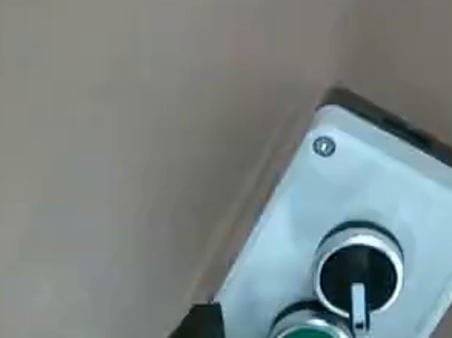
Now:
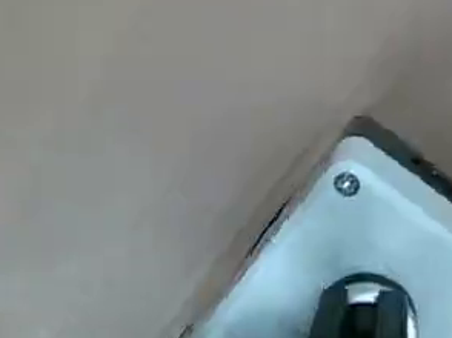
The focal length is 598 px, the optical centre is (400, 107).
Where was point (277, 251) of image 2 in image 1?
[274, 213]
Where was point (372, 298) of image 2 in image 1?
[360, 240]
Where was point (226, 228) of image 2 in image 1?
[229, 206]
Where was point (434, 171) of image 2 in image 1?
[408, 127]
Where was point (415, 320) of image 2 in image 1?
[402, 254]
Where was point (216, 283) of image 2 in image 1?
[227, 257]
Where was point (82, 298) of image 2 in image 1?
[109, 289]
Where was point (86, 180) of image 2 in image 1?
[95, 182]
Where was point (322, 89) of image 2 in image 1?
[296, 69]
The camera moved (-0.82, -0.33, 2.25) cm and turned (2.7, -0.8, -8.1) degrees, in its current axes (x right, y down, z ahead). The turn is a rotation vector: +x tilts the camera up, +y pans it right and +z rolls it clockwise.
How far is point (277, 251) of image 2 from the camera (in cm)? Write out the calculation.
In image 1: (274, 213)
Lens distortion: small
Corrected for the turn = (274, 213) rotated by (-2.7, 0.8, 8.1) degrees = (266, 223)
Disparity in y = 223 - 251 = -28 px
Pixels from centre = 223 - 107 = 116 px
Depth = (focal length · move down - pixels from centre · move ahead) / disparity = (598 · (-0.33) - 116 · 2.25) / (-28) = (-197.34 - 261) / (-28) = -458.34 / (-28) = 16.4 cm
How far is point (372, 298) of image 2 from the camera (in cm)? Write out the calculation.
In image 1: (360, 240)
Lens distortion: small
Corrected for the turn = (360, 240) rotated by (-2.7, 0.8, 8.1) degrees = (347, 263)
Disparity in y = 263 - 298 = -35 px
Pixels from centre = 263 - 107 = 156 px
Depth = (focal length · move down - pixels from centre · move ahead) / disparity = (598 · (-0.33) - 156 · 2.25) / (-35) = (-197.34 - 351) / (-35) = -548.34 / (-35) = 15.7 cm
